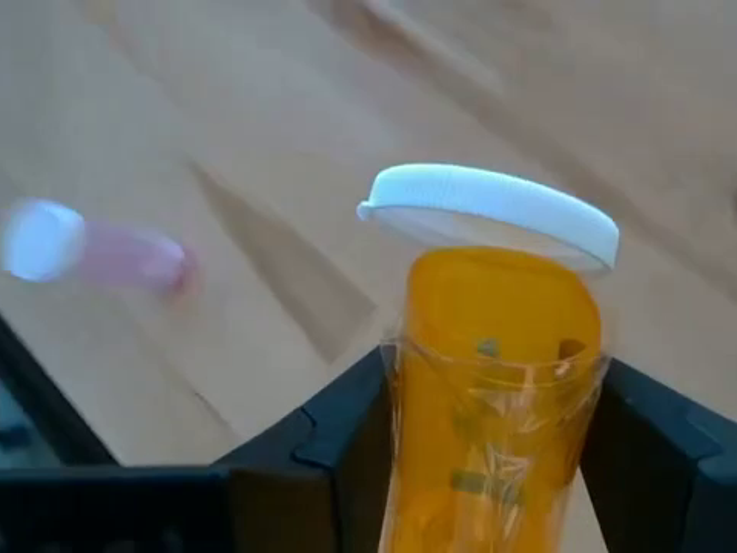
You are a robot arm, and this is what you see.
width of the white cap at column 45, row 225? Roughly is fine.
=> 3cm
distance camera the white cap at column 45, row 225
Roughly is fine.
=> 17cm
